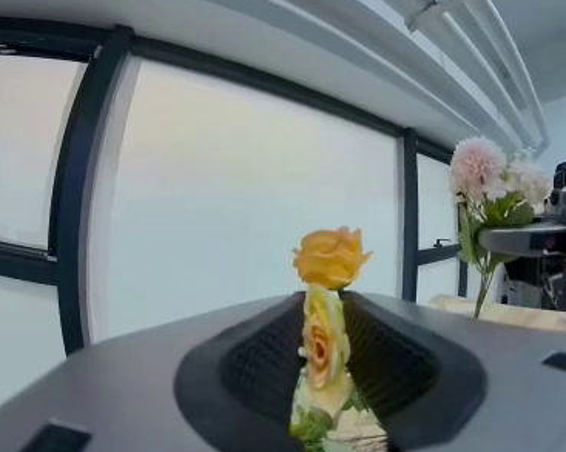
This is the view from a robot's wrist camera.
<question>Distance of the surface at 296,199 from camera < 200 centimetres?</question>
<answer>Yep.</answer>
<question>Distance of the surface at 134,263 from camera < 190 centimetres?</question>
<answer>Yep.</answer>
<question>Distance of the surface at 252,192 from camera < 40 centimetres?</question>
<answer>Nope.</answer>
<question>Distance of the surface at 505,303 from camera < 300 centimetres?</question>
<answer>Yep.</answer>
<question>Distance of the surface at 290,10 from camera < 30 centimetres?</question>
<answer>Nope.</answer>
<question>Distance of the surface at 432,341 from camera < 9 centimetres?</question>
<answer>Yep.</answer>
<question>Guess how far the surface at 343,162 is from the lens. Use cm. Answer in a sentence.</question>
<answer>The surface at 343,162 sits about 114.2 centimetres away.</answer>
